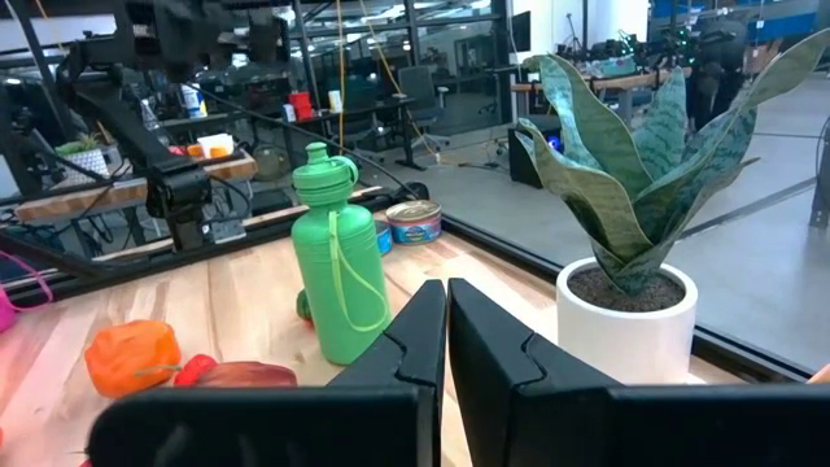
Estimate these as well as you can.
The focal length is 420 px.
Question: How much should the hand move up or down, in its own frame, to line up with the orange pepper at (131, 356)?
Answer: 17.6 cm down

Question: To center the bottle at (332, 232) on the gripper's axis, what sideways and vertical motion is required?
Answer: 7.5 cm left, 6.4 cm down

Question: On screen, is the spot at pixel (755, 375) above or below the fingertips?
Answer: below

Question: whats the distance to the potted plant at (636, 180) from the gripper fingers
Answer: 20.3 cm

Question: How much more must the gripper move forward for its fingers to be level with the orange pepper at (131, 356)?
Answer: 20.9 cm

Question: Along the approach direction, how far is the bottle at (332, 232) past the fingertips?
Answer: 21.8 cm

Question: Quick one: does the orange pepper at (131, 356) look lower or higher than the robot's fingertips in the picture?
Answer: lower

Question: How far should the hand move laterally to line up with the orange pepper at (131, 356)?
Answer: 25.8 cm left

